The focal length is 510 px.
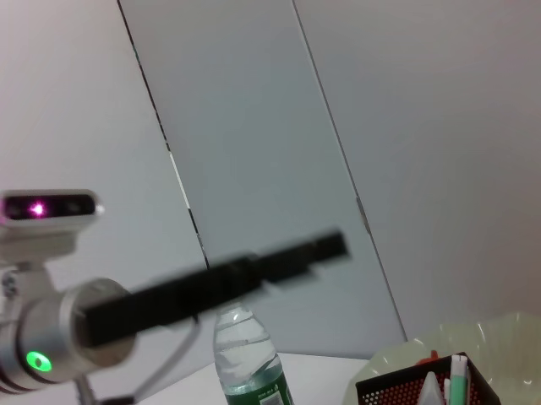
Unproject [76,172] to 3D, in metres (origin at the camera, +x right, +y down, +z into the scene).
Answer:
(-0.327, -0.051, 0.844)

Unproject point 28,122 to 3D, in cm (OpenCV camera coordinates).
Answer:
(-39.1, -12.8, 81.6)

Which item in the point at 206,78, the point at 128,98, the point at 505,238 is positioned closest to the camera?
the point at 505,238

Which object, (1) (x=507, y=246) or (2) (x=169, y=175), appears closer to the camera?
(1) (x=507, y=246)

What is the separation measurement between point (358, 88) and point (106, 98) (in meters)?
0.499

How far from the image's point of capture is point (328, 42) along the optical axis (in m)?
0.592

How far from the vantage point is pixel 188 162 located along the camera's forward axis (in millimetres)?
898

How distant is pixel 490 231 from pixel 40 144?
67.5 cm

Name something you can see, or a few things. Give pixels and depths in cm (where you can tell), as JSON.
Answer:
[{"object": "pen holder", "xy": [423, 390]}, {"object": "bottle", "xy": [245, 358], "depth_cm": 46.8}]

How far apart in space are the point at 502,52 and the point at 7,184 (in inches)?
27.60

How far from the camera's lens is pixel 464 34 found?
1.548 feet

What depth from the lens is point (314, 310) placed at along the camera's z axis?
747 mm

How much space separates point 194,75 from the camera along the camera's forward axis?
0.812m

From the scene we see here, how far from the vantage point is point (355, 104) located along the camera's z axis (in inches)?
23.06

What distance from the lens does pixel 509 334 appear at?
0.498m

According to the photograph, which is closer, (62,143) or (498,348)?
(498,348)

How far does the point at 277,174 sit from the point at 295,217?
0.066 metres

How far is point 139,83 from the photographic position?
925mm
